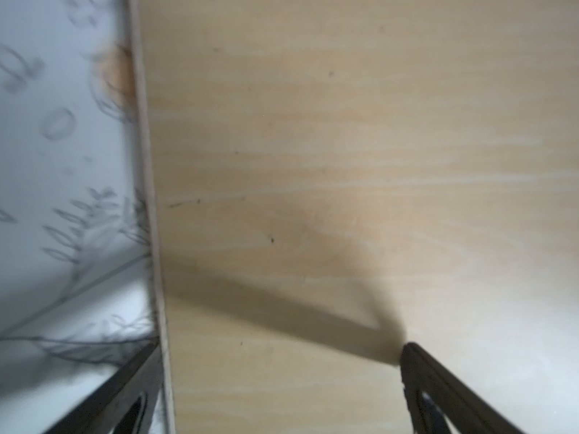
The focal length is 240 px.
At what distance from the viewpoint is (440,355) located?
0.099m

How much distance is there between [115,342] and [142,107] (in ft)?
0.241

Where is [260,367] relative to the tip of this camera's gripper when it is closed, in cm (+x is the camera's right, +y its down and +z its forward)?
(-0.8, 0.6, 0.1)

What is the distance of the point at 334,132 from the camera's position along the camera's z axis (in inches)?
3.21

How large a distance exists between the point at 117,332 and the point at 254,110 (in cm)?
8.4

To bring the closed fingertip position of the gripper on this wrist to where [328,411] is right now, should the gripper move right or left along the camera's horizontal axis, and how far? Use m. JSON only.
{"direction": "right", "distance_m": 0.020}

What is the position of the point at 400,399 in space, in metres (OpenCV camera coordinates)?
(0.044, 0.069, 0.100)

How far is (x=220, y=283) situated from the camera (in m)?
0.088

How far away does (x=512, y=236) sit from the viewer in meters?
0.094

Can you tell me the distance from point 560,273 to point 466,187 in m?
0.052

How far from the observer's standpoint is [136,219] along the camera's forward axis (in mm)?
79

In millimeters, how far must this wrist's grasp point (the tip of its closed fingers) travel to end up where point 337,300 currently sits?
30

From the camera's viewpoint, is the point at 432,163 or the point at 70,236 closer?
the point at 70,236

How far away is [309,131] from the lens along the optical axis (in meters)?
0.081

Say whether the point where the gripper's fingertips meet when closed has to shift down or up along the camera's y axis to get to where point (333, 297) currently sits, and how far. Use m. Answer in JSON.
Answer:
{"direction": "up", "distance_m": 0.021}

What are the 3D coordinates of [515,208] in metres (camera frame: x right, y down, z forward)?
(0.082, -0.003, 0.093)

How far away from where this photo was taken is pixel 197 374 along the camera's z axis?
0.095 metres

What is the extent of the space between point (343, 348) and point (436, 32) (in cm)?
10.7

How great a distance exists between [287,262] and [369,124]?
0.173 ft

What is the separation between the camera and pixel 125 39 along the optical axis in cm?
6.8

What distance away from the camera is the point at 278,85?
7.8 cm

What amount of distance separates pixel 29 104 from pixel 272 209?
68 millimetres

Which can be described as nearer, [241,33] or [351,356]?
[241,33]

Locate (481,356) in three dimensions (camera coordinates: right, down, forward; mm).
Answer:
(76, 52, 100)

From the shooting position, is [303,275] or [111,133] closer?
[111,133]
